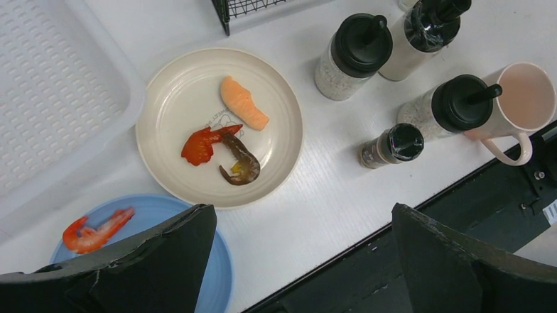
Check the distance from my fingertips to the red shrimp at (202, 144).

26.1 centimeters

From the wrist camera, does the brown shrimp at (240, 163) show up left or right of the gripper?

left

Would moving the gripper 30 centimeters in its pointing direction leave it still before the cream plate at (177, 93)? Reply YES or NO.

NO

